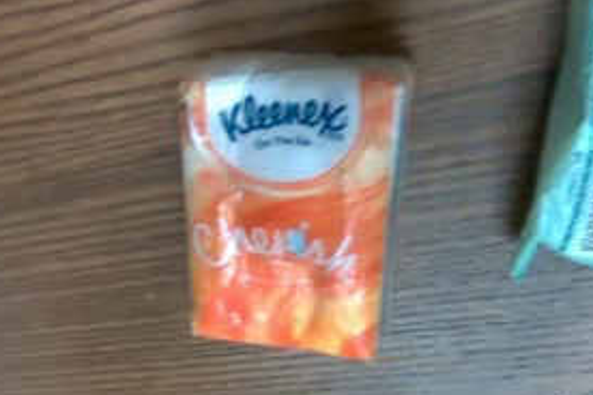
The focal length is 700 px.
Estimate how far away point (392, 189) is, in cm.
15.9
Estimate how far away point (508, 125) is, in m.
0.170
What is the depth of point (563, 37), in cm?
15.9
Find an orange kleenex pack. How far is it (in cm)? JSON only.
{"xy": [293, 136], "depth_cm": 15.6}
